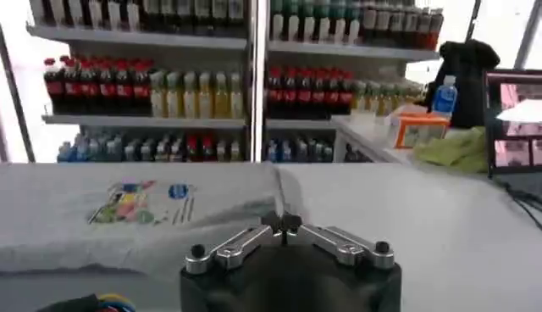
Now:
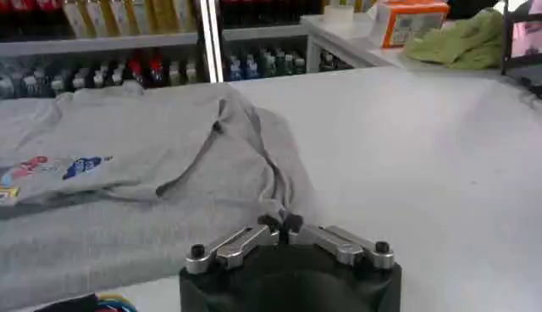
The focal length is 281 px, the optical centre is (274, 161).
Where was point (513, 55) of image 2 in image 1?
[498, 165]
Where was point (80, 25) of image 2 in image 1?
[158, 109]
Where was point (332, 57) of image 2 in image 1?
[356, 149]
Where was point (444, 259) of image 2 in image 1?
[411, 294]
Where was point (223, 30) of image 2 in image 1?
[267, 120]
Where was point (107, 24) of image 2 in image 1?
[179, 109]
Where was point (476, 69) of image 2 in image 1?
[469, 172]
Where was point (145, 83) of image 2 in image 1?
[196, 155]
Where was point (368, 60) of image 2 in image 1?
[384, 157]
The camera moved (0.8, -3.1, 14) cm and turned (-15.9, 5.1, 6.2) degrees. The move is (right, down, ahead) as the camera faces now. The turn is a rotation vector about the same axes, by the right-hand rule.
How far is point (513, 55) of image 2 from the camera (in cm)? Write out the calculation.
Match in image 1: (498, 165)
Lens distortion: small
Corrected for the turn = (498, 165) rotated by (15.9, -5.1, -6.2) degrees = (464, 65)
Disparity in x = 464 - 513 = -49 px
Pixels from centre = 464 - 274 = 190 px
Depth = (focal length · move right - pixels from centre · move ahead) / disparity = (281 · 0.8 - 190 · 14) / (-49) = (224.8 - 2660) / (-49) = -2435.2 / (-49) = 49.7 cm
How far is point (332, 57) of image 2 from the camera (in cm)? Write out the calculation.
Match in image 1: (356, 149)
Lens distortion: small
Corrected for the turn = (356, 149) rotated by (15.9, -5.1, -6.2) degrees = (327, 61)
Disparity in x = 327 - 332 = -5 px, too small to triangulate
Estimated depth ≈ 129.5 cm
